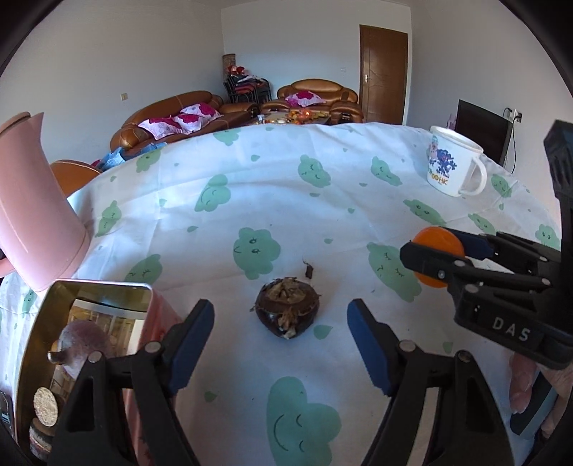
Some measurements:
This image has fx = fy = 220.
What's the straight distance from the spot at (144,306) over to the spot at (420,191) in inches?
around 14.8 in
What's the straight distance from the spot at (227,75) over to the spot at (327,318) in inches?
around 173.4 in
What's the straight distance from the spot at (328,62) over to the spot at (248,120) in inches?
around 77.8 in
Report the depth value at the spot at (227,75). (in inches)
around 120.1 in
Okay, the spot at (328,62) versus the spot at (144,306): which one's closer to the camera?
the spot at (144,306)
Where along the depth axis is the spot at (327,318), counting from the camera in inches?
around 6.0 in
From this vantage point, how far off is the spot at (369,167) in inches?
around 12.6 in
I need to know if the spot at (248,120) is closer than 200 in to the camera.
yes
